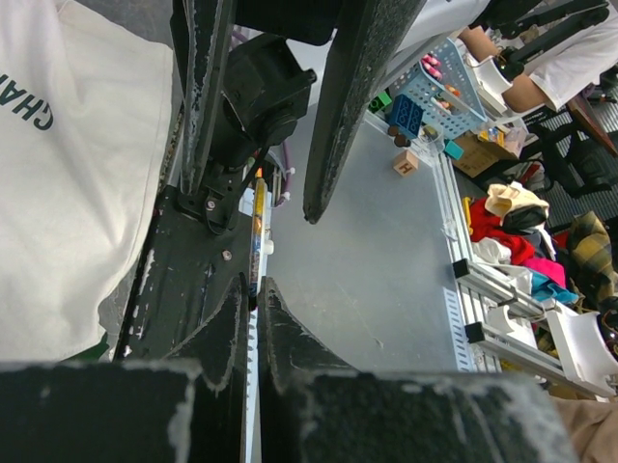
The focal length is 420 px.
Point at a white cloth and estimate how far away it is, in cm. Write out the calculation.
Position in the image: (573, 63)
Endpoints: (568, 39), (598, 80)
Size in pixels = √((598 − 568)² + (80 − 39)²) = 51 px
Actual size ≈ 14.9 cm
Distance from the camera = focal length × actual size ÷ size in pixels = 420 × 14.9 ÷ 51 = 122.7 cm
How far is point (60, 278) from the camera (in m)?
0.317
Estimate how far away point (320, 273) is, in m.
0.501
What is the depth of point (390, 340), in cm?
52.3
